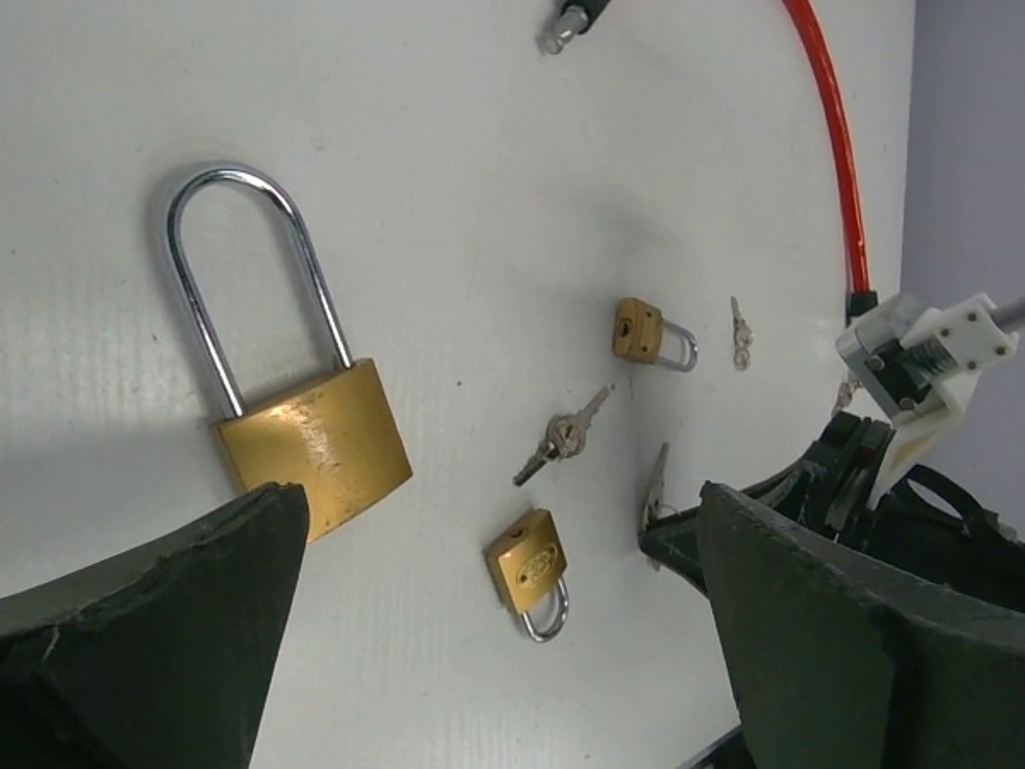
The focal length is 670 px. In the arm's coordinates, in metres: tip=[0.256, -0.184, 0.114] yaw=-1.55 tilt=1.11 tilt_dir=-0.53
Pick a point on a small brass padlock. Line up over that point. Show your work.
Small brass padlock: at (525, 559)
Where the gripper would land: (308, 472)
Error right in the picture ~ 0.105 m
Error up in the picture ~ -0.043 m
Picture right, in the arm's axes = (cos(yaw), sin(yaw)) = (cos(-1.55), sin(-1.55)) = (0.021, -1.000)
Picture up, in the arm's axes = (-sin(yaw), cos(yaw)) = (1.000, 0.021)
Move = error right * picture right + error up * picture up = 0.105 * (0.021, -1.000) + (-0.043) * (1.000, 0.021) = (-0.041, -0.106) m
Goal = tip + move = (0.256, -0.184) + (-0.041, -0.106) = (0.215, -0.290) m
Distance to move = sqrt((-0.041)**2 + (-0.106)**2) = 0.114 m
Lined up to begin with (within 0.02 m)? 0.114 >= 0.02, so no
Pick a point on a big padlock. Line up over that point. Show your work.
Big padlock: at (323, 436)
Where the gripper would land: (308, 472)
Error right in the picture ~ 0.004 m
Error up in the picture ~ 0.011 m
Picture right, in the arm's axes = (cos(yaw), sin(yaw)) = (cos(-1.55), sin(-1.55)) = (0.021, -1.000)
Picture up, in the arm's axes = (-sin(yaw), cos(yaw)) = (1.000, 0.021)
Move = error right * picture right + error up * picture up = 0.004 * (0.021, -1.000) + 0.011 * (1.000, 0.021) = (0.011, -0.004) m
Goal = tip + move = (0.256, -0.184) + (0.011, -0.004) = (0.267, -0.188) m
Distance to move = sqrt(0.011**2 + (-0.004)**2) = 0.012 m
Lined up to begin with (within 0.02 m)? 0.012 < 0.02, so yes
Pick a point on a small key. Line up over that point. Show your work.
Small key: at (568, 431)
Where the gripper would land: (308, 472)
Error right in the picture ~ 0.139 m
Error up in the picture ~ 0.010 m
Picture right, in the arm's axes = (cos(yaw), sin(yaw)) = (cos(-1.55), sin(-1.55)) = (0.021, -1.000)
Picture up, in the arm's axes = (-sin(yaw), cos(yaw)) = (1.000, 0.021)
Move = error right * picture right + error up * picture up = 0.139 * (0.021, -1.000) + 0.010 * (1.000, 0.021) = (0.013, -0.139) m
Goal = tip + move = (0.256, -0.184) + (0.013, -0.139) = (0.269, -0.323) m
Distance to move = sqrt(0.013**2 + (-0.139)**2) = 0.140 m
Lined up to begin with (within 0.02 m)? 0.140 >= 0.02, so no
